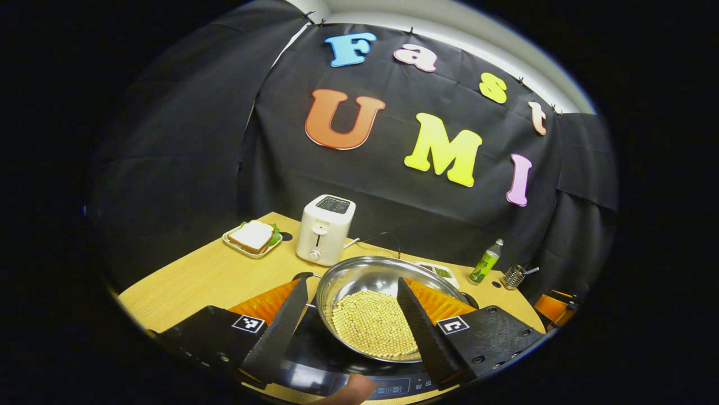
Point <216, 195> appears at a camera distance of 56 cm.
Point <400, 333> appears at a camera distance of 21 cm.
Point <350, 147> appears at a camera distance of 68 cm.
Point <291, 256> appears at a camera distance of 44 cm.
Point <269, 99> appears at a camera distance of 60 cm.
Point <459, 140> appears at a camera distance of 66 cm.
